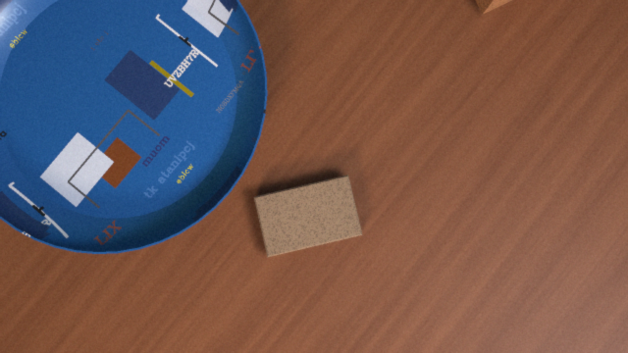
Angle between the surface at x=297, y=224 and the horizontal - 0°
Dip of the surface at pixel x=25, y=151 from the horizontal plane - 0°
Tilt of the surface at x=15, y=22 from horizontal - 34°
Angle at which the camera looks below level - 85°
